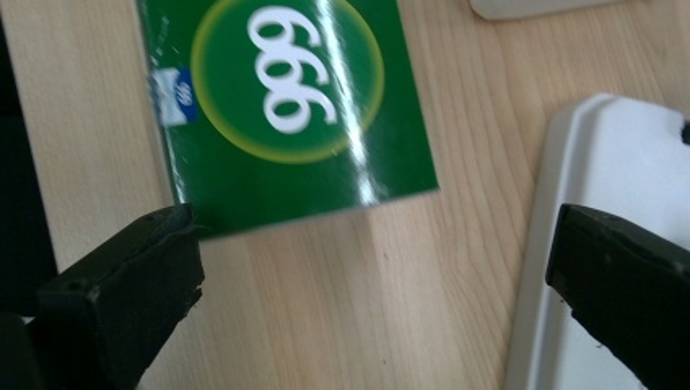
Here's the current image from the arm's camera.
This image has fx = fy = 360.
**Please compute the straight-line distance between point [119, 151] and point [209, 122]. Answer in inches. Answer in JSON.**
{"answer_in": 3.6}

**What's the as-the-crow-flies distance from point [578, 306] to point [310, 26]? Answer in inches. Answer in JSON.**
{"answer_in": 3.9}

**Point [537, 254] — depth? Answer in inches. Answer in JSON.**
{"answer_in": 7.5}

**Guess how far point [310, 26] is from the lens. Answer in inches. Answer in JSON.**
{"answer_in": 4.0}

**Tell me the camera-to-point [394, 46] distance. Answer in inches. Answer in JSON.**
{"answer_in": 4.2}

